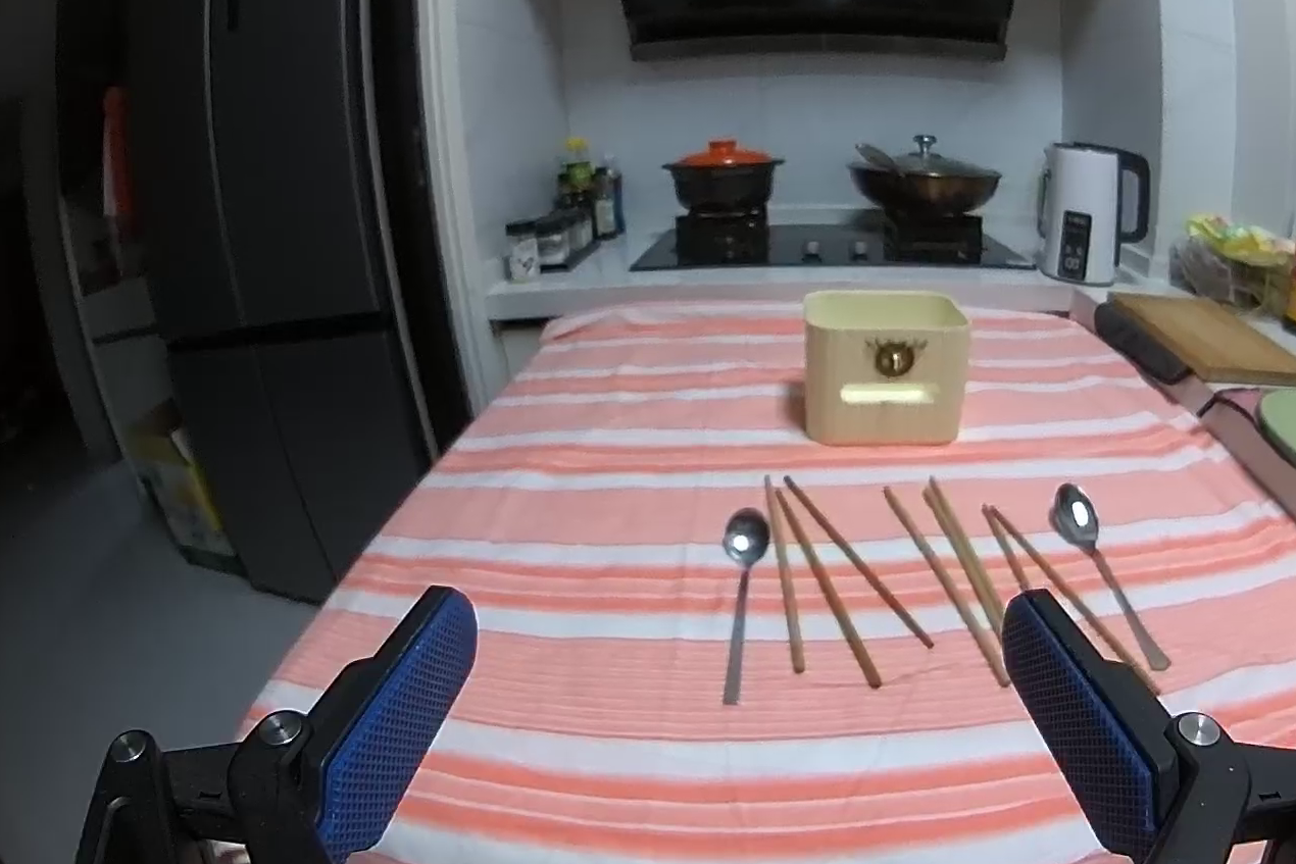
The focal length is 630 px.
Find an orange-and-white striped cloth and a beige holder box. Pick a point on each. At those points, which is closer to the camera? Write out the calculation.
Orange-and-white striped cloth: pixel (590, 809), depth ~ 28.1 cm
Beige holder box: pixel (885, 376), depth ~ 59.1 cm
Compare the depths: 28.1 < 59.1
Closer: orange-and-white striped cloth
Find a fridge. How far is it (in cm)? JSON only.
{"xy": [256, 197], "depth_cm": 92.9}
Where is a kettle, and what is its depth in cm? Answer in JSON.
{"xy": [1084, 229], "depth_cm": 91.5}
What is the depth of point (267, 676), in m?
1.18
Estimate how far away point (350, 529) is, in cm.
124.0
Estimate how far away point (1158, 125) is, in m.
0.91
